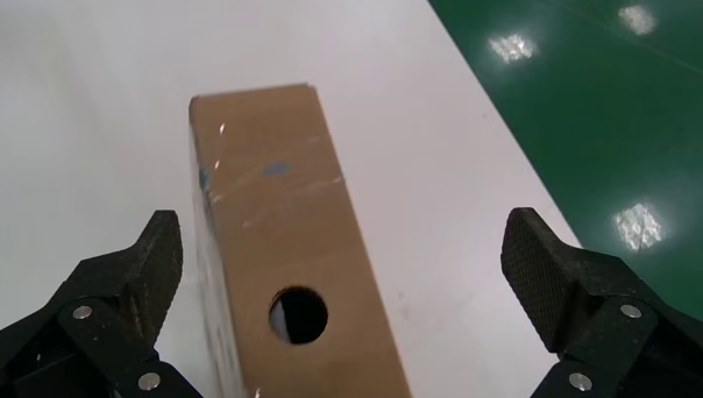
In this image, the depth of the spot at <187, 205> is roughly 39 centimeters.
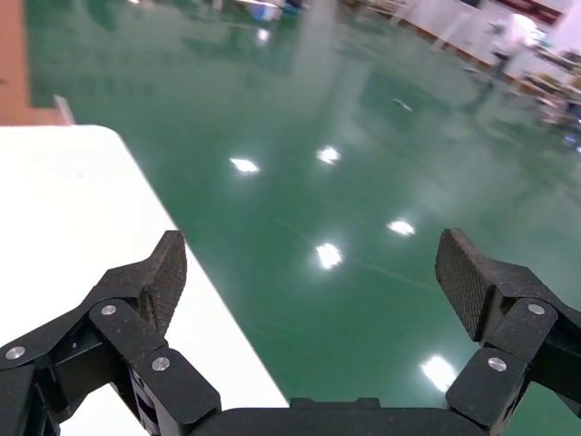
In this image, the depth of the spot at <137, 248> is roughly 71 centimeters.
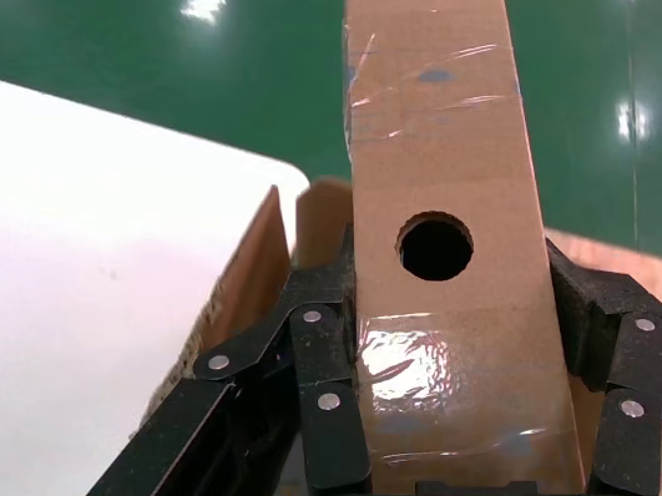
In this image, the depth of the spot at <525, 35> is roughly 69 centimeters.
